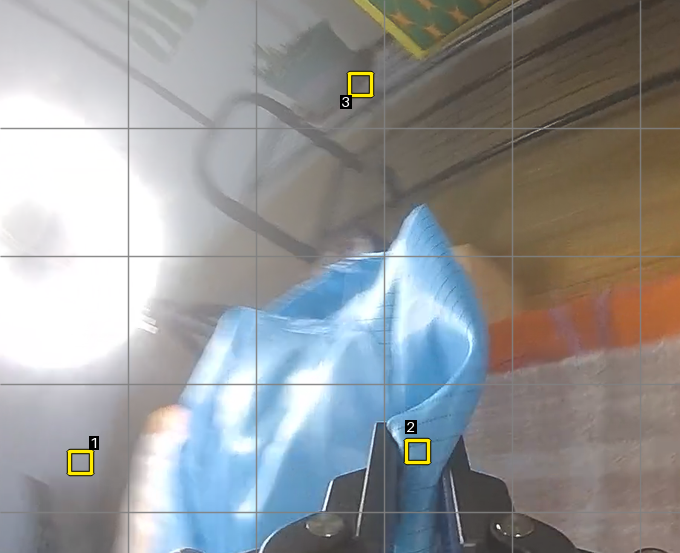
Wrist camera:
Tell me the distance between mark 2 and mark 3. approx. 697 mm
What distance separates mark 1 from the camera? approx. 2019 mm
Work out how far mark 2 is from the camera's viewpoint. approx. 104 mm
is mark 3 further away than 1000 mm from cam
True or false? false
